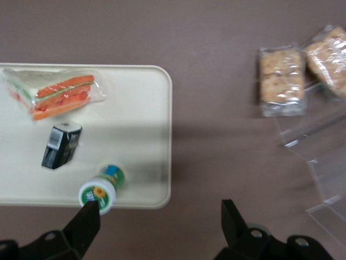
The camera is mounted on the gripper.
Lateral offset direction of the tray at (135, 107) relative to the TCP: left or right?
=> left
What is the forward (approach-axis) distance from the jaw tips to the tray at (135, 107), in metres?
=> about 0.233 m
